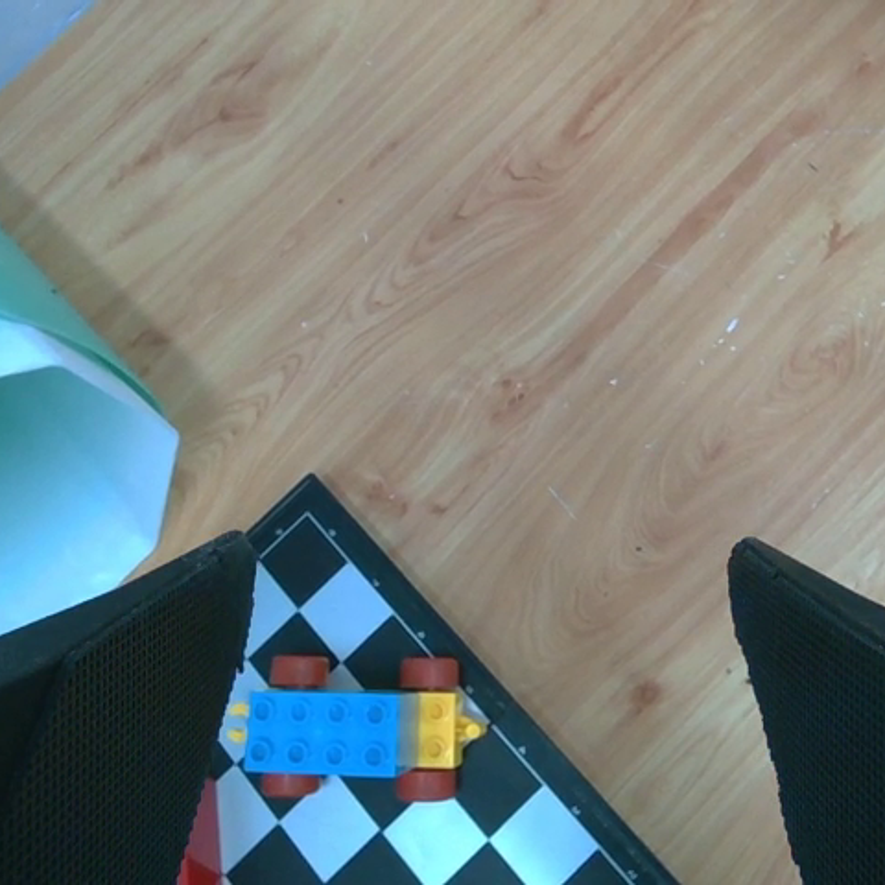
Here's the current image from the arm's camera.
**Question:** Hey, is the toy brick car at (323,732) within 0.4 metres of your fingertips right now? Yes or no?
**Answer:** yes

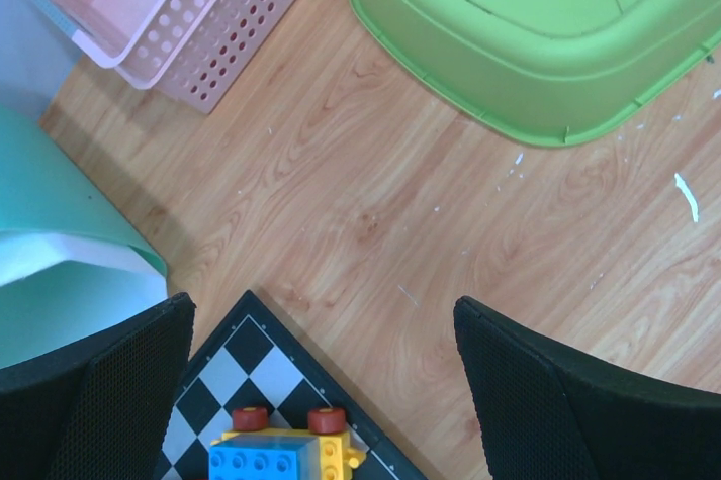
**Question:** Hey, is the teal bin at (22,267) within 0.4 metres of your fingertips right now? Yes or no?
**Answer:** yes

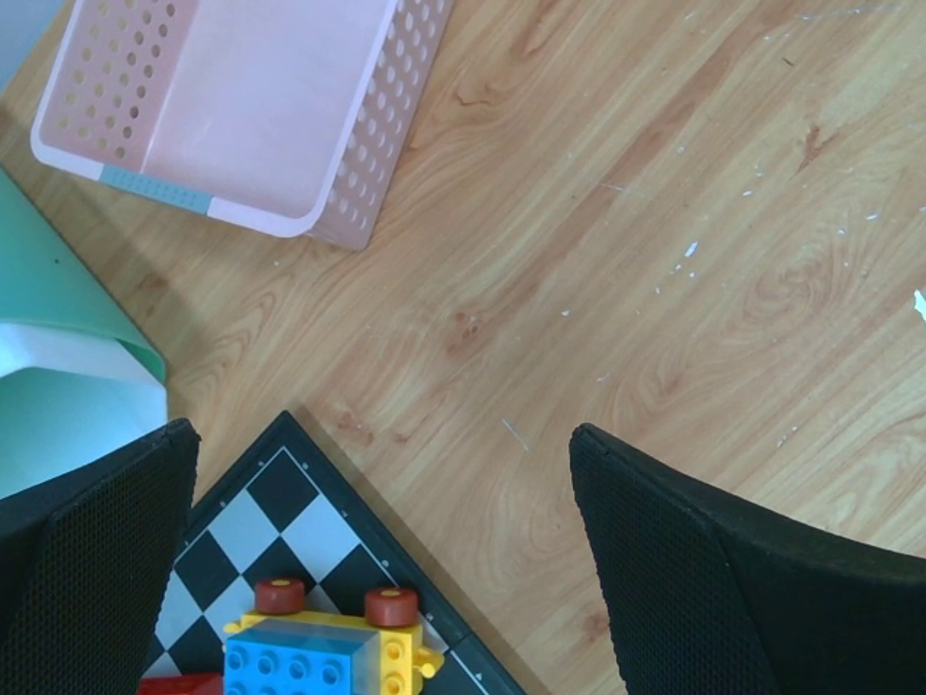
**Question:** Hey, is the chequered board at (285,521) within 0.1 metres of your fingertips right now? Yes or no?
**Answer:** no

